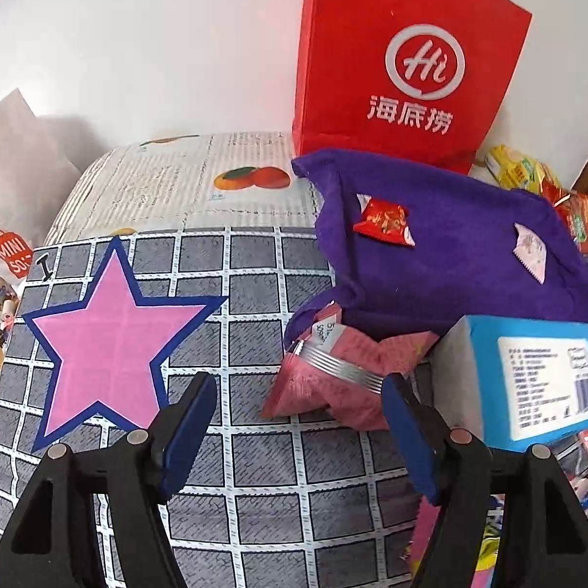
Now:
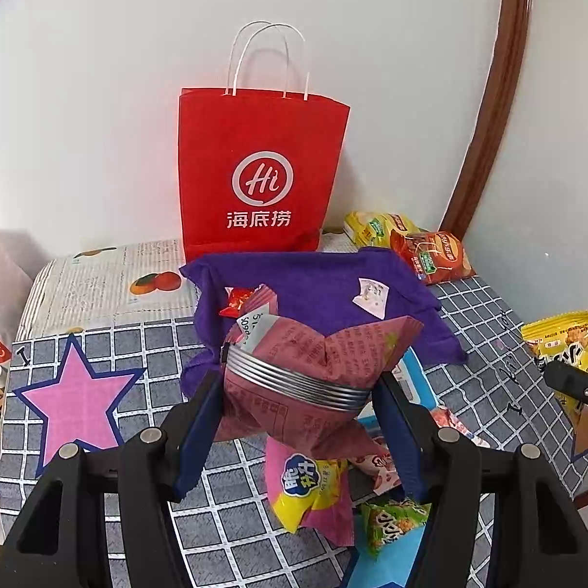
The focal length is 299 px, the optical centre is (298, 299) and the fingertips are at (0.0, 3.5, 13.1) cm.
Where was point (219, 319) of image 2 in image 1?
[351, 237]
